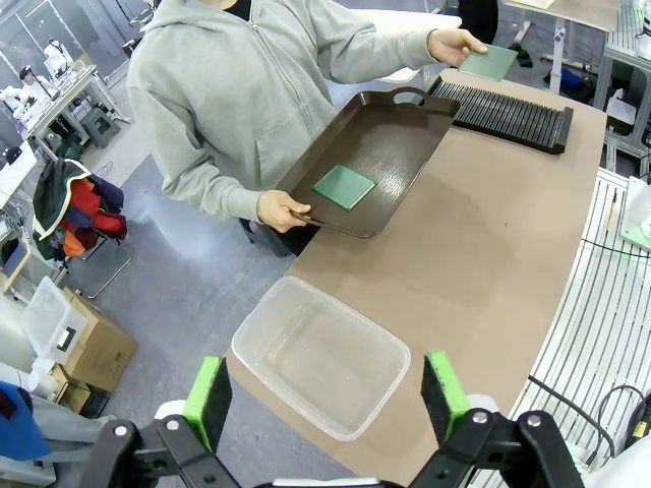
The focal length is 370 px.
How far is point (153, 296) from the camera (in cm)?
219.4
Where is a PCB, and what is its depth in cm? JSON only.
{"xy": [346, 186], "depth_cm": 75.9}
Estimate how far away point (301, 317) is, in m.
0.816
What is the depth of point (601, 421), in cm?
59.5
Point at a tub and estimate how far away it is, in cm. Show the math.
Position in the image: (320, 356)
Endpoints: (287, 405), (350, 309)
Apparent span = sqrt((350 - 287)^2 + (405 - 309)^2) = 115 px
Actual span: about 21.6 cm
Distance = focal length * actual span / apparent span = 370 * 21.6 / 115 = 69.5 cm
